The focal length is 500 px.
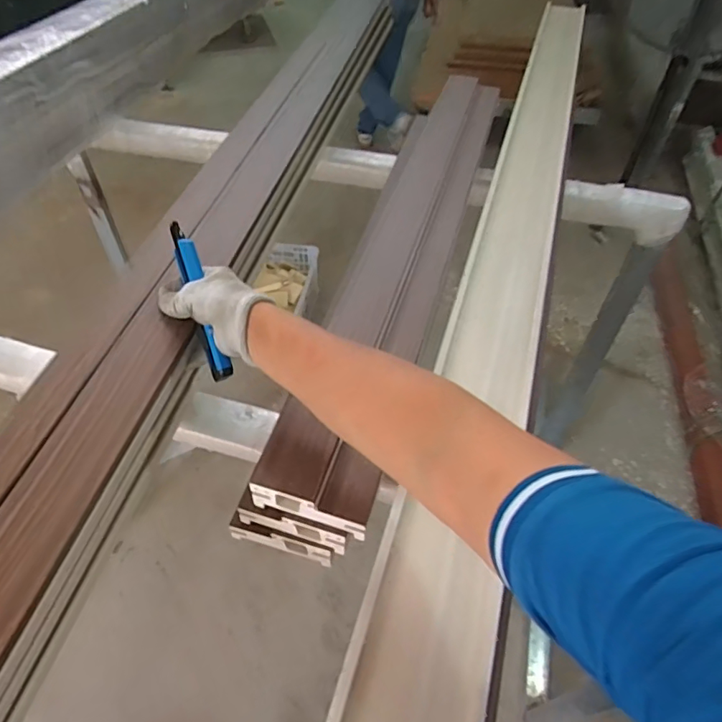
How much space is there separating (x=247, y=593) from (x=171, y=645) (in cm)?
22.8

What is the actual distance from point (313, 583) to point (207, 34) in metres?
1.548

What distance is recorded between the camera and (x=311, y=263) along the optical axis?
212.5 centimetres

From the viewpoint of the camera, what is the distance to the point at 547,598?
0.750 ft

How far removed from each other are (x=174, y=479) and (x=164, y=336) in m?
1.187

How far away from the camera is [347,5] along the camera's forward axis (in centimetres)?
159.4

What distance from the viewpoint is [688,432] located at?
182.2 cm

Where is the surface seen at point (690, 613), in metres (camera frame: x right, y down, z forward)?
(0.116, 0.089, 0.182)

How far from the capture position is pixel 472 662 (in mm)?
365

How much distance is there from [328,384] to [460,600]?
0.644 ft

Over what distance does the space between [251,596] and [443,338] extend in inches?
42.82

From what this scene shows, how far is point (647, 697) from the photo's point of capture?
189 millimetres

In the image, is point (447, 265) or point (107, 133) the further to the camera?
point (107, 133)

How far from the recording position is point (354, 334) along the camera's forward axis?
524 millimetres

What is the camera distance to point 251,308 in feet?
1.350

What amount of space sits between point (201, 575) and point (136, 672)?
0.875 feet

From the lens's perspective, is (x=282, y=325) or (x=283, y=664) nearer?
(x=282, y=325)

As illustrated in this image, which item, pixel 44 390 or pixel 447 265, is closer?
pixel 44 390

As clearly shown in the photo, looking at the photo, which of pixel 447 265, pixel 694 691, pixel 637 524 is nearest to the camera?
pixel 694 691

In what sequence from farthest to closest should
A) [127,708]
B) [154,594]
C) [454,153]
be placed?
1. [154,594]
2. [127,708]
3. [454,153]

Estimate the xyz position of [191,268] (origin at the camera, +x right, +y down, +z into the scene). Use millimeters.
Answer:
(-166, -90, 487)

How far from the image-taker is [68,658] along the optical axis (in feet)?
3.987

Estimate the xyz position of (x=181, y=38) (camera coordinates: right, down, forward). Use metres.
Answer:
(-0.459, -0.823, 1.284)
